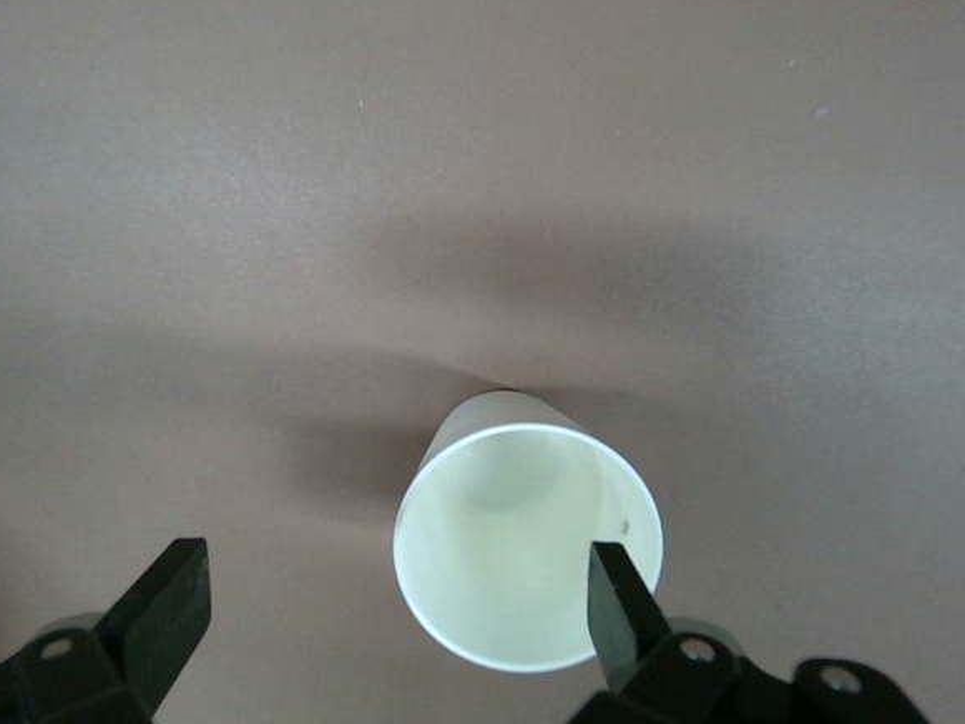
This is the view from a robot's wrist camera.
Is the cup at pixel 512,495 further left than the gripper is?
nope
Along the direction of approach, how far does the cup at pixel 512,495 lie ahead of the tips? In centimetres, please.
10.2
